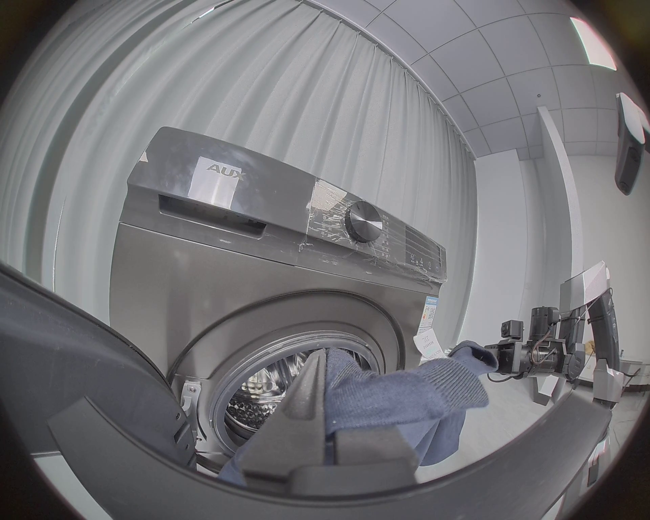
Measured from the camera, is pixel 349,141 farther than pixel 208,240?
yes

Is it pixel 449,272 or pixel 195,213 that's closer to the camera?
pixel 195,213

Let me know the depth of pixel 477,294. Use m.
around 1.79 meters

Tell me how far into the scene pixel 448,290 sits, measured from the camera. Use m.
around 1.53 meters

